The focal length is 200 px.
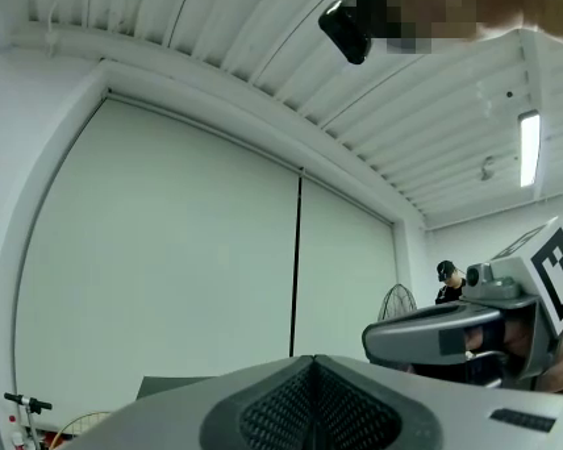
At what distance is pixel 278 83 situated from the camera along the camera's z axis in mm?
1491

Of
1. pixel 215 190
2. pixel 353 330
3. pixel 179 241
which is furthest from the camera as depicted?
pixel 353 330

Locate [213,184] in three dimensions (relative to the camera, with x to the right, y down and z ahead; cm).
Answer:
(-47.3, -28.6, 140.5)

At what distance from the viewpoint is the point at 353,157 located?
6.649ft

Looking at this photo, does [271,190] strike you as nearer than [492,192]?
Yes

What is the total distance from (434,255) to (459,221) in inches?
27.67

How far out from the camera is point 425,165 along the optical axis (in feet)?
6.45

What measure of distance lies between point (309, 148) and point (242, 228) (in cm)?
94.8

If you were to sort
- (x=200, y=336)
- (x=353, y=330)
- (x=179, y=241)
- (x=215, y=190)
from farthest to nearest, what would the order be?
1. (x=353, y=330)
2. (x=215, y=190)
3. (x=179, y=241)
4. (x=200, y=336)

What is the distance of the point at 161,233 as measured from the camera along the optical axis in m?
1.12

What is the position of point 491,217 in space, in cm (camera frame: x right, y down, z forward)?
(317.2, -27.5, 209.7)

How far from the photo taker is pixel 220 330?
1106 mm

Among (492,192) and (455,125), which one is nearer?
(455,125)

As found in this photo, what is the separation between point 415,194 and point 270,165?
2.09 m

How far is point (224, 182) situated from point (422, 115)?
178.9 centimetres

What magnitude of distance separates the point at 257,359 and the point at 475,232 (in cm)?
348.2

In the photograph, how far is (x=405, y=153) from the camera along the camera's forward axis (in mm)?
1903

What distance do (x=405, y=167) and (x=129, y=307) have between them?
279.6 cm

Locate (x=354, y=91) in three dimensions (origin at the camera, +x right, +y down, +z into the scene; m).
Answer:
(0.550, -1.118, 1.456)

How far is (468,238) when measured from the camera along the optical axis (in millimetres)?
2308

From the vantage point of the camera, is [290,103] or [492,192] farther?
[492,192]

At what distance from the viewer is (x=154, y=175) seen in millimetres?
1202

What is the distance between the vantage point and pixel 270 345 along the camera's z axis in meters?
1.23
